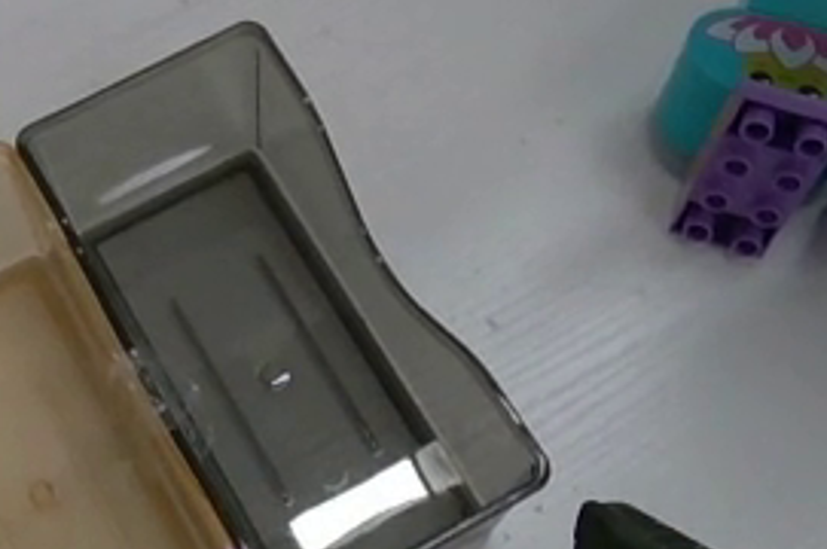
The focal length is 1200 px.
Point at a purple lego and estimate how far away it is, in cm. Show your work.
Location: (758, 169)
Edge pixels: (711, 142), (806, 198)
Apparent size = sqrt((806 - 711)^2 + (198 - 142)^2) = 110 px
Physical size ≈ 3.3 cm
Distance from the camera = focal length * physical size / apparent size = 1200 * 3.3 / 110 = 36.0 cm
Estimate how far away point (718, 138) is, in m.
0.35
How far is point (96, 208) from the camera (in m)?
0.38
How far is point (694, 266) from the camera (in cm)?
38.8
